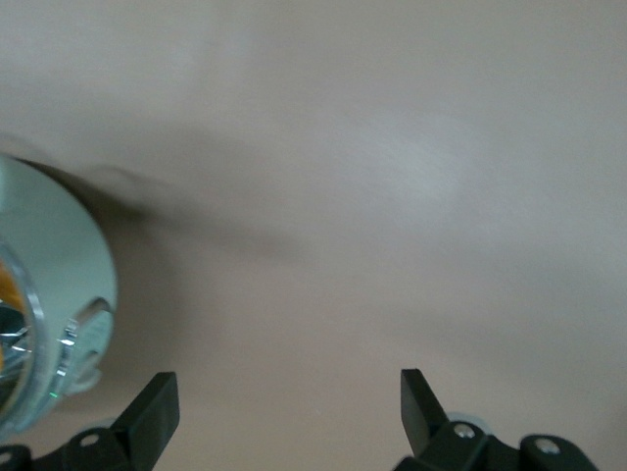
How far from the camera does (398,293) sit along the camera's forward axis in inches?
16.87

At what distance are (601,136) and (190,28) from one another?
1.437ft

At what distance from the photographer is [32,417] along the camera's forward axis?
305 millimetres

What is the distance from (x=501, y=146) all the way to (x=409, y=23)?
6.22 inches

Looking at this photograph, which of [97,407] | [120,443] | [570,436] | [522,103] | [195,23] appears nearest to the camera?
[120,443]

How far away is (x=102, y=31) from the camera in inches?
13.96

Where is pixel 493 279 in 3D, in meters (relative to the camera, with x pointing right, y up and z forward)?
(0.203, -0.048, 0.432)

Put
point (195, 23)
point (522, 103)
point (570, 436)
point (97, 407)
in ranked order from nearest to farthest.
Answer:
point (195, 23), point (522, 103), point (97, 407), point (570, 436)

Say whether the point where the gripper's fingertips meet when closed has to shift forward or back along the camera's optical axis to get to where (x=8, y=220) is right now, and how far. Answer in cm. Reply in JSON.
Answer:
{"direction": "forward", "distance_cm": 11.4}

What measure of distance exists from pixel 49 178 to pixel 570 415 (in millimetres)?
654

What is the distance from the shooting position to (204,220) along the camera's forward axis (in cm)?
39.7

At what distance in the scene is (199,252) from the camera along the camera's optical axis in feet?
1.33

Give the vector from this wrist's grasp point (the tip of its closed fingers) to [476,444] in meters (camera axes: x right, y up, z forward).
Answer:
(0.053, 0.005, -0.066)

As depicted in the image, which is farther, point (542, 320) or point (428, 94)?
point (542, 320)

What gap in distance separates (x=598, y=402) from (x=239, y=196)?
1.678 ft

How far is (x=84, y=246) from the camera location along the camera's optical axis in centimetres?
33.6

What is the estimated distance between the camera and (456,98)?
0.39m

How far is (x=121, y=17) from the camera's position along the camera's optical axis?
35.2 centimetres

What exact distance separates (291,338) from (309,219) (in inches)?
5.44

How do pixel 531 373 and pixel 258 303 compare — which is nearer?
pixel 258 303

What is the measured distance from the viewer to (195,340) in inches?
16.75

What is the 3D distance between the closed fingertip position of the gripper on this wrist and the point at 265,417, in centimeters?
33.2

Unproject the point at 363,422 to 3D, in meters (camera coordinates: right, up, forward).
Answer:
(0.059, -0.227, 0.462)

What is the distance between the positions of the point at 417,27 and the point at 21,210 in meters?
0.39

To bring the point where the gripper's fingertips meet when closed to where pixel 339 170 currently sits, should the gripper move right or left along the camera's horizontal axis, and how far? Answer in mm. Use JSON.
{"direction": "right", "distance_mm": 35}

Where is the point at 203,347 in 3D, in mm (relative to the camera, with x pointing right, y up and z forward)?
(-128, -125, 428)

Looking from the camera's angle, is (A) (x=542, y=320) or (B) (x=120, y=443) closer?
(B) (x=120, y=443)
